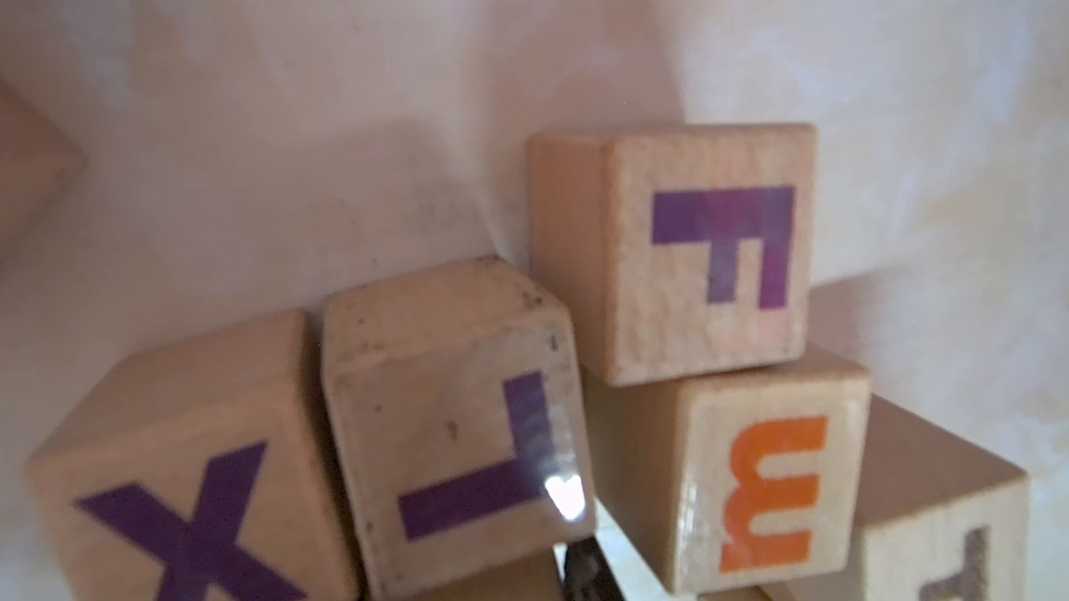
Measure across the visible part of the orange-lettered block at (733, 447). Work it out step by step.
True size: about 3.0 cm
Opposite edges: (724, 373), (752, 583)
Size in pixels = sqrt((752 - 724)^2 + (583 - 373)^2) = 212 px
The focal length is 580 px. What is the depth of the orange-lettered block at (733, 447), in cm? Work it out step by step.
Distance = focal length * true size / size in pixels = 580 * 3.0 / 212 = 8.2 cm
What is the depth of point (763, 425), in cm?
7.7
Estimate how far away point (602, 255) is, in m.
0.071
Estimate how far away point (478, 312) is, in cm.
7.1
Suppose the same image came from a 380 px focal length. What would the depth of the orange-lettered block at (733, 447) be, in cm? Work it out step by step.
Distance = focal length * true size / size in pixels = 380 * 3.0 / 212 = 5.4 cm
